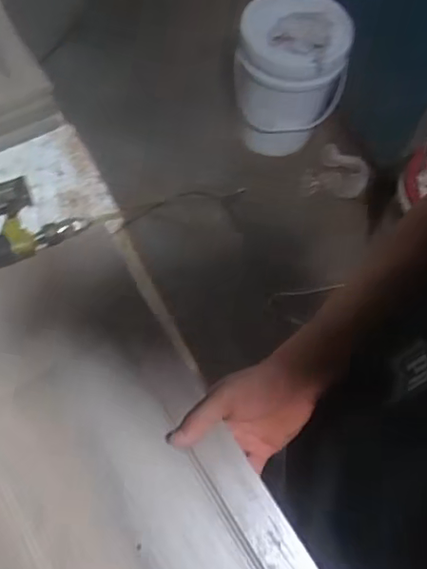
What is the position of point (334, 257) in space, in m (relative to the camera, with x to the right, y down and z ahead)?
(0.360, -0.082, 1.731)

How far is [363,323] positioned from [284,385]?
0.285 ft

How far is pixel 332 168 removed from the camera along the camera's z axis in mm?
1939

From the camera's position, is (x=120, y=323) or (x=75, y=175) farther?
(x=75, y=175)

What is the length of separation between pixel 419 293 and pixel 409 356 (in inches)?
3.67

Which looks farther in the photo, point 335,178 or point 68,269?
point 335,178

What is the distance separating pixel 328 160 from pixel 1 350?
164.3cm

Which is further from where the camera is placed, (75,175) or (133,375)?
(75,175)

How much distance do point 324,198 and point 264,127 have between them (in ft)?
0.994

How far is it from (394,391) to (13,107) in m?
0.605

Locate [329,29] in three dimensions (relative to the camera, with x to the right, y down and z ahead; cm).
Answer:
(32.7, -72.8, 164.1)

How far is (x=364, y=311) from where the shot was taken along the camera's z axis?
496mm

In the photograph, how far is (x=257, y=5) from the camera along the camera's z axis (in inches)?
66.89

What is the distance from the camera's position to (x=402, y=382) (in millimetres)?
404

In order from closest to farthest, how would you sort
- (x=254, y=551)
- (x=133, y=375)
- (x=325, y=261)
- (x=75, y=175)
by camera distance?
(x=254, y=551), (x=133, y=375), (x=75, y=175), (x=325, y=261)

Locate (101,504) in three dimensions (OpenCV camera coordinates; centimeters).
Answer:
(-9.8, 19.1, 48.0)

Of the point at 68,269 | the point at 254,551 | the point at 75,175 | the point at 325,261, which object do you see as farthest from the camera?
the point at 325,261

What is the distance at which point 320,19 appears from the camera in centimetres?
167.4

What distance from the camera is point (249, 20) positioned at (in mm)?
1650

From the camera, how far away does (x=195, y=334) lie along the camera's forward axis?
5.046 ft

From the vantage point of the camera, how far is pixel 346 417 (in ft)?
1.504

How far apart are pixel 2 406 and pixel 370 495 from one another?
32.8 centimetres

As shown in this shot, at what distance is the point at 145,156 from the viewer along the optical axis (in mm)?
2005
